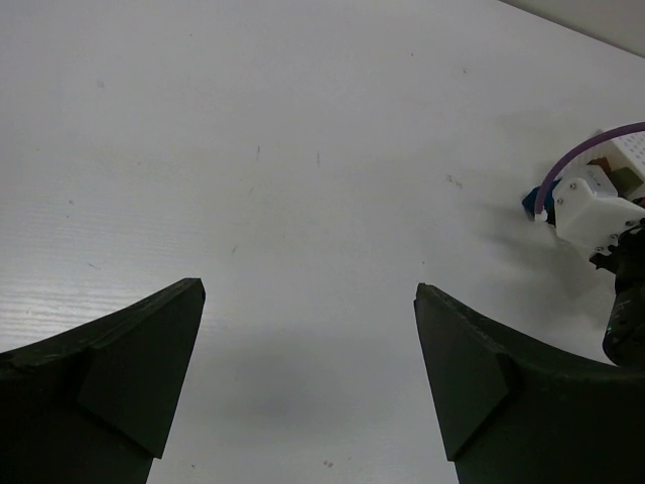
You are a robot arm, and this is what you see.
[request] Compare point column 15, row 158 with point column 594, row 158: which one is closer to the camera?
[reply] point column 15, row 158
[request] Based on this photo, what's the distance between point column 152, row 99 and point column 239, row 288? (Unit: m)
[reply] 0.196
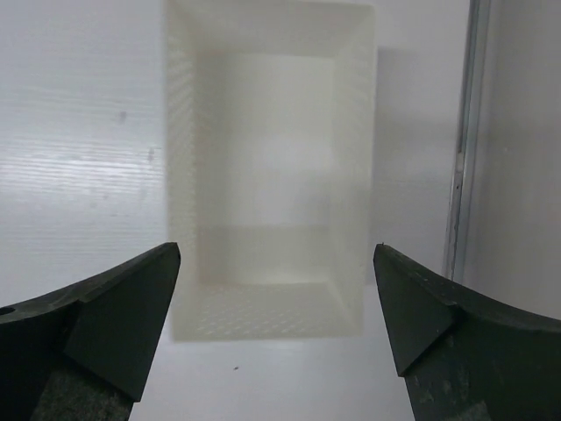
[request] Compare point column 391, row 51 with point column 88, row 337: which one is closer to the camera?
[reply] point column 88, row 337
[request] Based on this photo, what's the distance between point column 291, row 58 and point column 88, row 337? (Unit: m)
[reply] 0.262
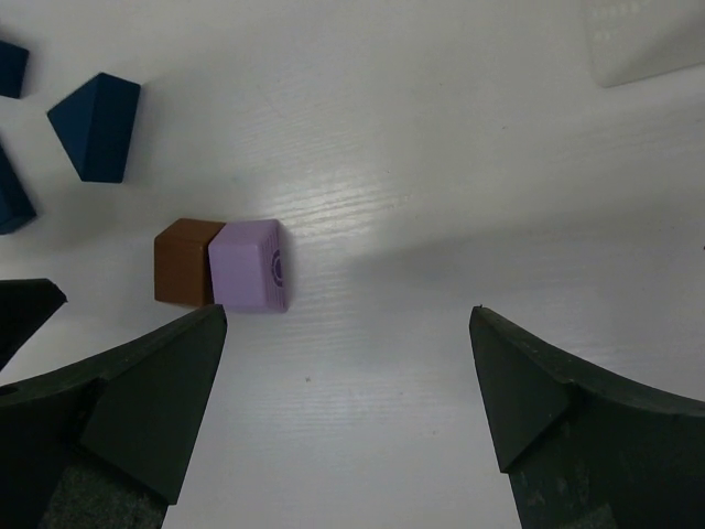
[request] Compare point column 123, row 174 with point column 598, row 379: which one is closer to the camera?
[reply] point column 598, row 379
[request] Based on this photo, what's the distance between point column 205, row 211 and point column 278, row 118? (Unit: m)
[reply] 0.067
